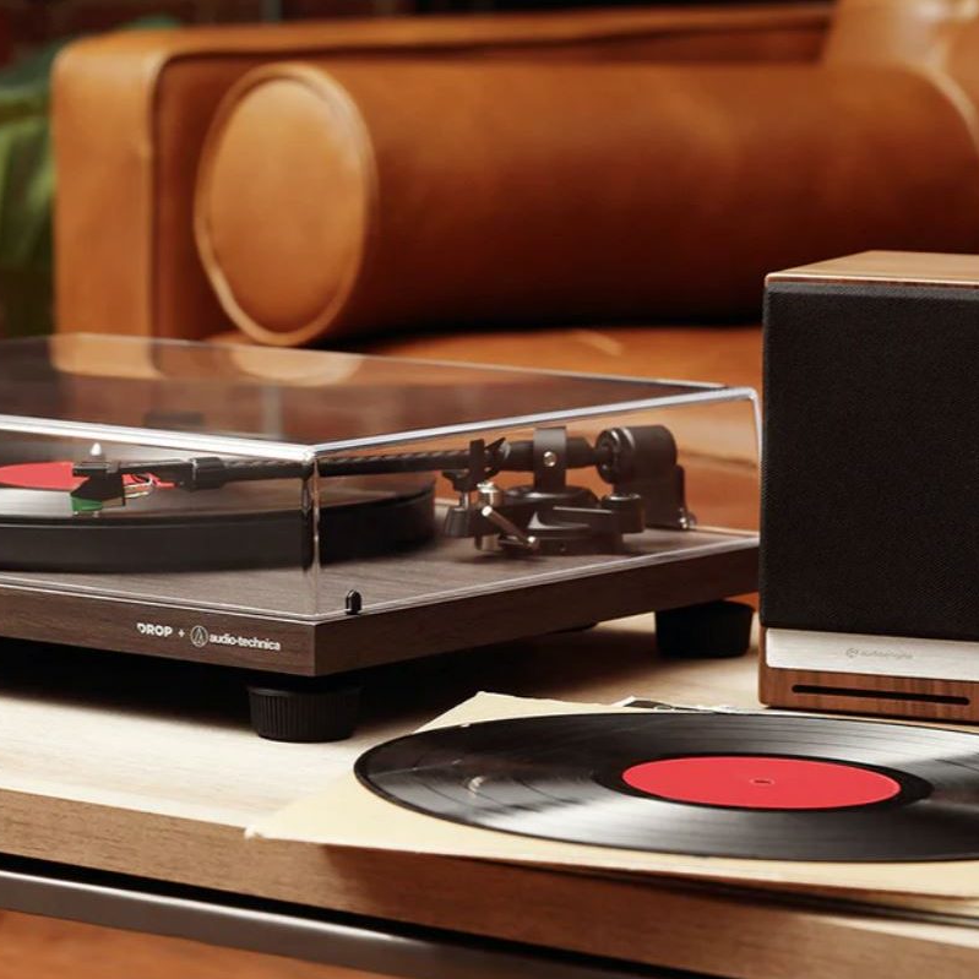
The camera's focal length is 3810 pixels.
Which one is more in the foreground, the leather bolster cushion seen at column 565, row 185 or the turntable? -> It's the turntable.
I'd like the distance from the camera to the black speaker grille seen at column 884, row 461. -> I'd estimate 1.60 m.
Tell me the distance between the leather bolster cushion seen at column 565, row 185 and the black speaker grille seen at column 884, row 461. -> Estimated: 1.17 m.
